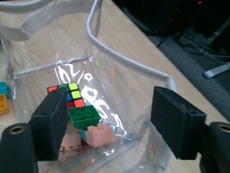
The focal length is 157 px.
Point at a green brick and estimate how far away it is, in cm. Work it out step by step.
Location: (84, 116)
Edge pixels: (71, 119), (99, 116)
Size in the image = √((99 − 71)² + (119 − 116)²) = 28 px
Real size ≈ 4.4 cm
Depth = focal length × real size / size in the image = 157 × 4.4 / 28 = 24.7 cm
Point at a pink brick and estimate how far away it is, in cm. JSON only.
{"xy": [101, 134], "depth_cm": 21.0}
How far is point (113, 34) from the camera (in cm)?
49.4
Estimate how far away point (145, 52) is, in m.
0.475
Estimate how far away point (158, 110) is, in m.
0.092
